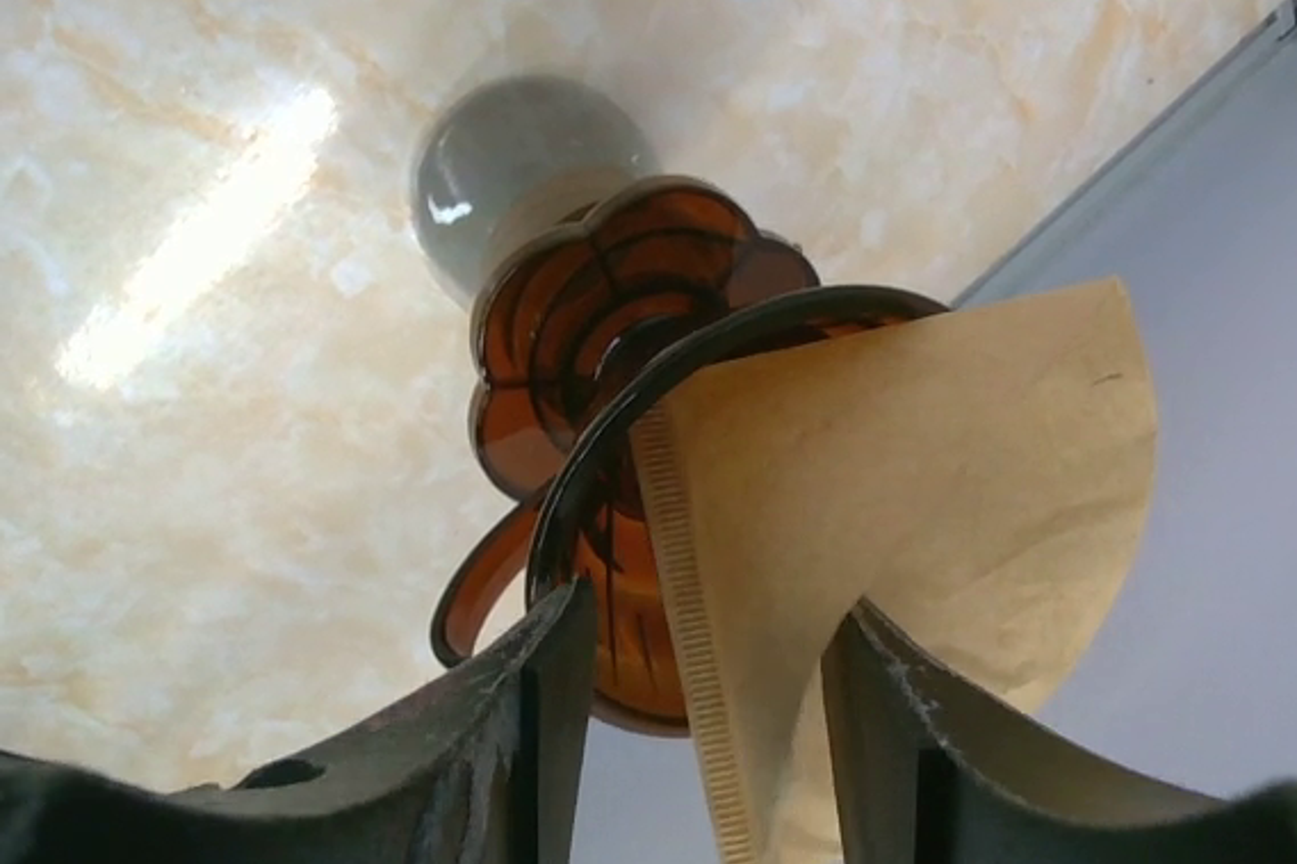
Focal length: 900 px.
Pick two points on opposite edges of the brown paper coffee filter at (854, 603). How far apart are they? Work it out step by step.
Physical span ≈ 8.1 cm
Edges: (675, 643), (1136, 541)
Span in the image = √((1136 - 675)² + (643 - 541)²) = 472 px
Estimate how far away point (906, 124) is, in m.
0.38
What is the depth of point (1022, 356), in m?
0.13
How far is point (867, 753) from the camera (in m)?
0.11
